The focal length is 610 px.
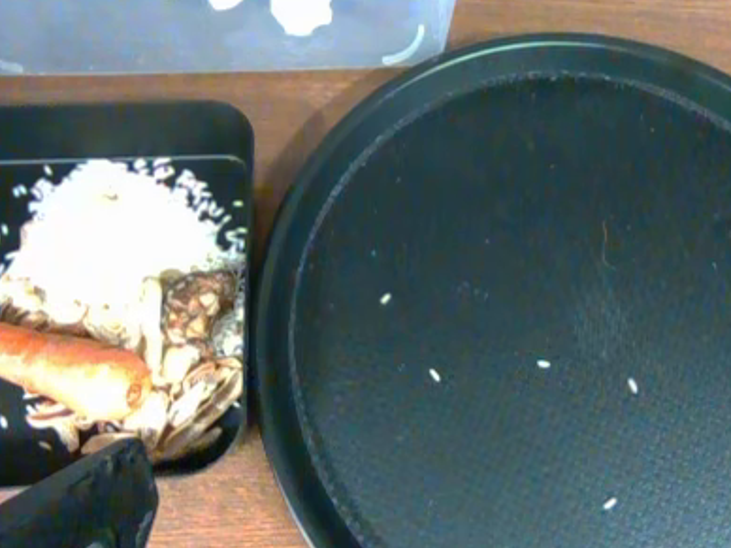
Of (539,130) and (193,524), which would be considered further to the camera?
(539,130)

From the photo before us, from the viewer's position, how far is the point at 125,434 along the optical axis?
304 millimetres

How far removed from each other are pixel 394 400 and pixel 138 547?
8.49 inches

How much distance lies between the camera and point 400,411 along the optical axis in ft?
1.005

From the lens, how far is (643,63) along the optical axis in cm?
35.8

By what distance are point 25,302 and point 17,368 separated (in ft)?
0.141

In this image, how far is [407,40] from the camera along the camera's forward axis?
351 mm

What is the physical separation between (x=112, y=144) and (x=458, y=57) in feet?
0.657

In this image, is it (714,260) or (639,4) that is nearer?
(714,260)

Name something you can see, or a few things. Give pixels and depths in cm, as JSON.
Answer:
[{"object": "rice", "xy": [106, 232], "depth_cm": 34.1}, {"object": "carrot", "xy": [31, 358], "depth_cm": 29.4}]

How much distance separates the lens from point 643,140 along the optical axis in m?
0.354

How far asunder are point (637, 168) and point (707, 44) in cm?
12.4

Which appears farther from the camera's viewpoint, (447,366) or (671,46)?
(671,46)

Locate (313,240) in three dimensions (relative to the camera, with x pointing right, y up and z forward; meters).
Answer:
(-0.026, 0.018, 0.337)

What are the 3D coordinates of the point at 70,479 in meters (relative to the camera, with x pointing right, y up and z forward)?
(-0.037, -0.026, 0.084)

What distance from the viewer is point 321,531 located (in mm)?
280

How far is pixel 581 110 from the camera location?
36.2cm

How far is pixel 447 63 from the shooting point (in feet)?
1.154
